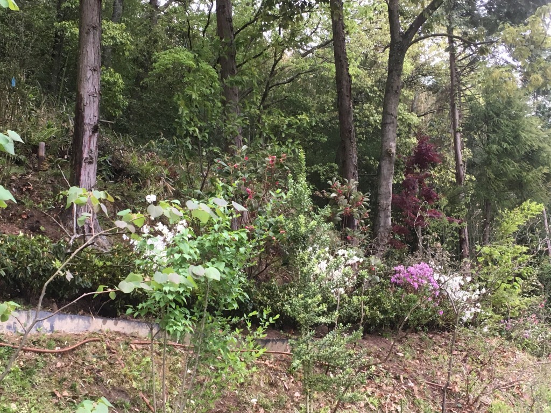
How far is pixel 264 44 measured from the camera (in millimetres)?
7973

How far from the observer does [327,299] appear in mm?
3725

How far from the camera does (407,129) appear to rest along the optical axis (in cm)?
1262

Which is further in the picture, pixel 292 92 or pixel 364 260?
pixel 292 92

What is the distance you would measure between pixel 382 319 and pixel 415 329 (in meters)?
0.81

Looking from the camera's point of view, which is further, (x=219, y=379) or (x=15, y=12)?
(x=15, y=12)

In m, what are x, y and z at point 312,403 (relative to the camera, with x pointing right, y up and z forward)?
(0.30, -1.59, 3.05)

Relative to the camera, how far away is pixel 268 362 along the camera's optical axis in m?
3.46

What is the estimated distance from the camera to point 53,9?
9555mm

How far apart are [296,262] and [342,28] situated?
4887 mm

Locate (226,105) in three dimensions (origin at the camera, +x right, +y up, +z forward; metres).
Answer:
(-0.66, 1.36, 5.08)

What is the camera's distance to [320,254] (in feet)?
10.5

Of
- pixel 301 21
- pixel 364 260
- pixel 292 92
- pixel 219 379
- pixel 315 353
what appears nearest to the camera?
pixel 219 379

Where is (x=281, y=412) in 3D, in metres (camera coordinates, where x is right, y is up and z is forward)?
(0.05, -1.59, 2.91)

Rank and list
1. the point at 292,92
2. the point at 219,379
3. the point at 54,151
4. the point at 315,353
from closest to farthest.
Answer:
the point at 219,379
the point at 315,353
the point at 54,151
the point at 292,92

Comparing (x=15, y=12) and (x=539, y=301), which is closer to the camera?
(x=539, y=301)

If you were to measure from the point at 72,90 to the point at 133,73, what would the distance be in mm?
1726

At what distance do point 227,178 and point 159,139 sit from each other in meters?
4.25

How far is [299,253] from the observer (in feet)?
9.93

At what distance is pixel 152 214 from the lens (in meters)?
1.17

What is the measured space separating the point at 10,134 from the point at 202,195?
3.16 meters

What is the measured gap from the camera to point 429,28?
6.80 metres

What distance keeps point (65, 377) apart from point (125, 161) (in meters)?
4.24
